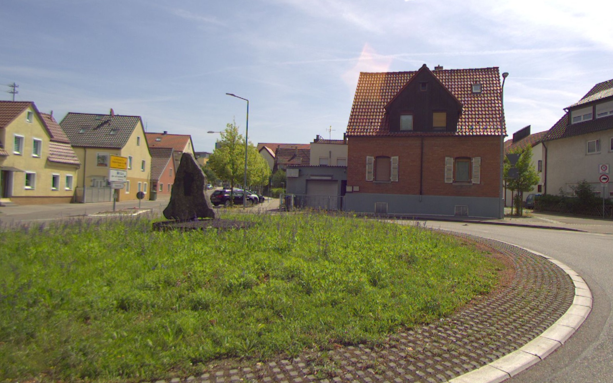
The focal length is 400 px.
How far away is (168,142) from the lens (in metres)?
68.0

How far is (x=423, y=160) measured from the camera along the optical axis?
934 inches

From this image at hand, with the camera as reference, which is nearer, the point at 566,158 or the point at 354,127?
the point at 354,127

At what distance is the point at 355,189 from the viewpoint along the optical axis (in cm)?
2503

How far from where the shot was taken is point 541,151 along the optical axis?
34.5 metres

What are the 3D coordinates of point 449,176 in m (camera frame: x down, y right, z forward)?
(-0.85, 8.62, 23.22)

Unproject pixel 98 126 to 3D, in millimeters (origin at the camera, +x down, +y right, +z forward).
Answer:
(-6774, -22411, 44473)

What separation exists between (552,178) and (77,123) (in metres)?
48.0

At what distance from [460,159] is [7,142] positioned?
3135 cm

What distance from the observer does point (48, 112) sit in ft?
121

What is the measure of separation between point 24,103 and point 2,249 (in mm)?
30536

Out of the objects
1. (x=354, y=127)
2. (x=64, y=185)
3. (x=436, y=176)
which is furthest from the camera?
(x=64, y=185)

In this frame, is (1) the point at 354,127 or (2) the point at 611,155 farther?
(2) the point at 611,155

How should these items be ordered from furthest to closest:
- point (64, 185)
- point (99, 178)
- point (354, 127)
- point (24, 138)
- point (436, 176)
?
point (99, 178) → point (64, 185) → point (24, 138) → point (354, 127) → point (436, 176)

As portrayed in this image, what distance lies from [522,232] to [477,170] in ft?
35.0

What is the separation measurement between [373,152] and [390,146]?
1141 mm

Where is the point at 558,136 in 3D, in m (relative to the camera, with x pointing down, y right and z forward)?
(-4.51, 21.59, 32.43)

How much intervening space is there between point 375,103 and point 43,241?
73.9 ft

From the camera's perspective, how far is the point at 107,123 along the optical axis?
1779 inches

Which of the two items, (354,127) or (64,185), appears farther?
(64,185)

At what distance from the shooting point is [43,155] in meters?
33.3

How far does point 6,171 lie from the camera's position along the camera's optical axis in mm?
30213

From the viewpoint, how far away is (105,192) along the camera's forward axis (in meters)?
40.7
